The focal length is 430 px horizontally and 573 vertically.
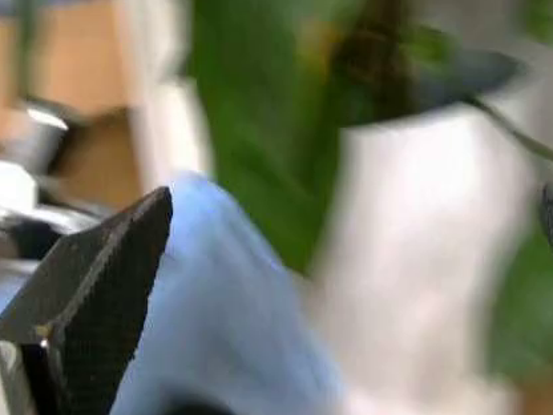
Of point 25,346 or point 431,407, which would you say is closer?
point 25,346

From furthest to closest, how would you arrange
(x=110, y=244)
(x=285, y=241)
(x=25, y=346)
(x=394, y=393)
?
(x=394, y=393) → (x=285, y=241) → (x=110, y=244) → (x=25, y=346)

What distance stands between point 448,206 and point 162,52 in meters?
0.571

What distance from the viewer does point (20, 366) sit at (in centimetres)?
7.3

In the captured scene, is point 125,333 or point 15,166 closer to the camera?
point 125,333

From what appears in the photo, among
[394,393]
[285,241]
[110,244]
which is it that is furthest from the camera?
[394,393]

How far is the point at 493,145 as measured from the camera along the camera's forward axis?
369 mm

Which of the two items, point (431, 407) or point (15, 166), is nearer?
point (15, 166)

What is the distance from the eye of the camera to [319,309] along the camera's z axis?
45.2 centimetres

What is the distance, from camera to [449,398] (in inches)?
18.56

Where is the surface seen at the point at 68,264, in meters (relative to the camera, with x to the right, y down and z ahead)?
(-0.042, 0.009, 0.091)

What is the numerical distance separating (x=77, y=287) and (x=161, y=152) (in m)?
0.783

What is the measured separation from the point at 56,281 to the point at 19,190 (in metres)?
0.316

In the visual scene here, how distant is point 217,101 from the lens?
34.0cm

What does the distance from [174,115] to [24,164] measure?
0.456m

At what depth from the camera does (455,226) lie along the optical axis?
15.73 inches

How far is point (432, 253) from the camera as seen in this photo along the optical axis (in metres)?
0.409

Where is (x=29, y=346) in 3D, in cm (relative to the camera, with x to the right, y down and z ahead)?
(-4.0, 1.7, 7.3)

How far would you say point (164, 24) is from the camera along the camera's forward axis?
764mm

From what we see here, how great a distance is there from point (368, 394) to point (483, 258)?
164 millimetres

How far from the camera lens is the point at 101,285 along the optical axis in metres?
0.087

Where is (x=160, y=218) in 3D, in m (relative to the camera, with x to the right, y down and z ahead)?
(-0.030, 0.002, 0.116)
